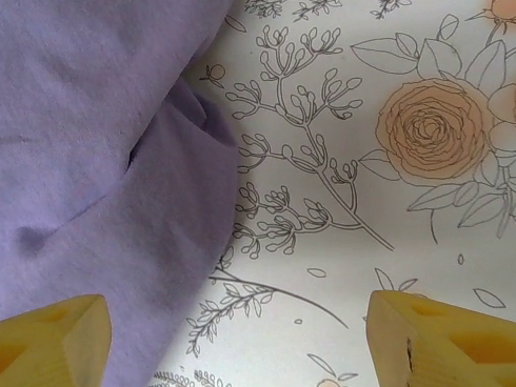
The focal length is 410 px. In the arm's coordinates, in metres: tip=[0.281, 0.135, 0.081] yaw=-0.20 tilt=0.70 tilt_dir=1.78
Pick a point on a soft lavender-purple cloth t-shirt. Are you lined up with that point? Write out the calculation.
Soft lavender-purple cloth t-shirt: pixel (100, 24)
Spot straight below the gripper: (294, 281)
Offset right in the picture ≈ -0.049 m
Offset up in the picture ≈ 0.085 m
Picture right, in the arm's axes = (cos(yaw), sin(yaw)) = (cos(-0.20), sin(-0.20)) = (0.980, -0.199)
Picture up, in the arm's axes = (-sin(yaw), cos(yaw)) = (0.199, 0.980)
Move = offset right × picture right + offset up × picture up = -0.049 × (0.980, -0.199) + 0.085 × (0.199, 0.980) = (-0.031, 0.093) m
Goal = tip + move = (0.281, 0.135) + (-0.031, 0.093) = (0.250, 0.228) m
Length of the move = √((-0.031)² + 0.093²) = 0.098 m
Lined up (within 0.02 m)? 0.098 ≥ 0.02, so no
